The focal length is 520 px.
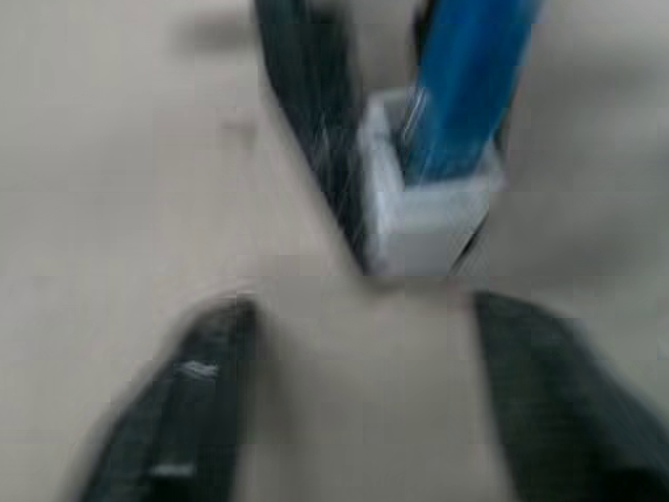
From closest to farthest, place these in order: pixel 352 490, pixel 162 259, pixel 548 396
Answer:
pixel 548 396
pixel 352 490
pixel 162 259

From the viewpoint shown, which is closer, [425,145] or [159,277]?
[425,145]

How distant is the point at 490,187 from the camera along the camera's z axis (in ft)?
0.277

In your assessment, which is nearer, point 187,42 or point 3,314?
point 3,314

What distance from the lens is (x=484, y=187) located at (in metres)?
0.084

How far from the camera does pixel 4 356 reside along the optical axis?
0.102 metres

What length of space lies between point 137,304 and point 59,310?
1.6cm

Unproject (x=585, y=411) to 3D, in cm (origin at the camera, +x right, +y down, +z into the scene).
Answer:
(3.1, 2.0, 6.5)

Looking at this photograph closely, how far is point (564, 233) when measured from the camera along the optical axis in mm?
115

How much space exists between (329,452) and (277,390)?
1.6 cm

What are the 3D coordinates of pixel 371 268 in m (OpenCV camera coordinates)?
(0.007, 0.004, 0.104)

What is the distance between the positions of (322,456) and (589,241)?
0.073 metres

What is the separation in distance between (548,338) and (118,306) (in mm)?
83

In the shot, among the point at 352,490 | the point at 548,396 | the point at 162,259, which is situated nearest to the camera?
the point at 548,396

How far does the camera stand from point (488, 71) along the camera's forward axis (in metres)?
0.065

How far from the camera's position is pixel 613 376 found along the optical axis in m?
0.102

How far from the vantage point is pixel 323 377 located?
4.09 inches

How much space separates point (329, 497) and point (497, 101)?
0.071m

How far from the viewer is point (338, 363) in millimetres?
105

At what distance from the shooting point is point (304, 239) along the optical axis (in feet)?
0.382

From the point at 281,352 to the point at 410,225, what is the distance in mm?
39

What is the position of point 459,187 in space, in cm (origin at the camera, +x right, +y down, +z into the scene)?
(2.0, -1.0, 8.4)
